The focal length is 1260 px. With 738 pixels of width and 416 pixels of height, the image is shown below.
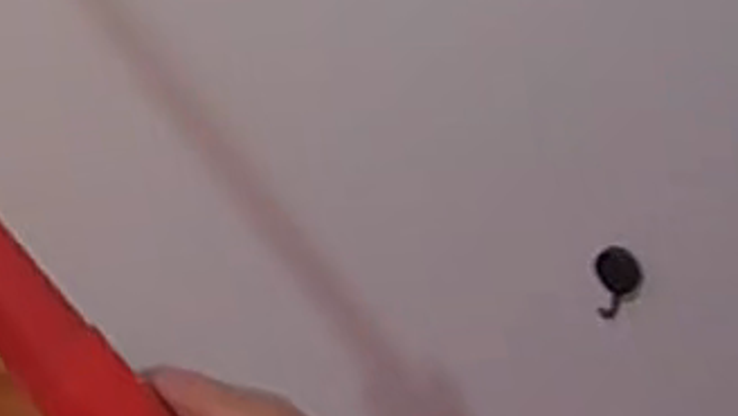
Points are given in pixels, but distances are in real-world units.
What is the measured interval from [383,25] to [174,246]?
15.55 inches

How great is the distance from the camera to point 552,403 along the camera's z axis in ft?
2.707

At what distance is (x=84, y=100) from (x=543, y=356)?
0.504 meters

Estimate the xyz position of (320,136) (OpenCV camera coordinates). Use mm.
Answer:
(-34, -51, 894)

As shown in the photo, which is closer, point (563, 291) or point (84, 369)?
point (84, 369)

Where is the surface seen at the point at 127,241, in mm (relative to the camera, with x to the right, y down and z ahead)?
(-212, 29, 1139)

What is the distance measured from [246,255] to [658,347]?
1.305 ft

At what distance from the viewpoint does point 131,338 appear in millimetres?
1164

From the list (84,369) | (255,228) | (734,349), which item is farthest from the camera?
(255,228)

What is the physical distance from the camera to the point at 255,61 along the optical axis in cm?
91.1

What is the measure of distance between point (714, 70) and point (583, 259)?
0.173 metres

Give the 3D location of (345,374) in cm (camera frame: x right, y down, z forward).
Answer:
(-1.8, 13.2, 101.6)

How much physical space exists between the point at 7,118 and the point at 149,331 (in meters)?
0.225

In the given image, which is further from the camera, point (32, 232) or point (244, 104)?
point (32, 232)

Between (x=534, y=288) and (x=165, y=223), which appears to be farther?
(x=165, y=223)

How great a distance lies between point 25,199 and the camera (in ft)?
3.797

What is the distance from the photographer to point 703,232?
662mm

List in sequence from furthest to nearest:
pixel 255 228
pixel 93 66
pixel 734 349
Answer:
pixel 93 66 → pixel 255 228 → pixel 734 349

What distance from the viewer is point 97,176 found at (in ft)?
3.708

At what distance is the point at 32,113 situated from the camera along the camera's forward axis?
3.695 ft

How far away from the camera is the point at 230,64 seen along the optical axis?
92.4 centimetres

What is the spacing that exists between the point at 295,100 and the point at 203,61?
88 mm

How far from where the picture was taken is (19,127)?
1133 mm
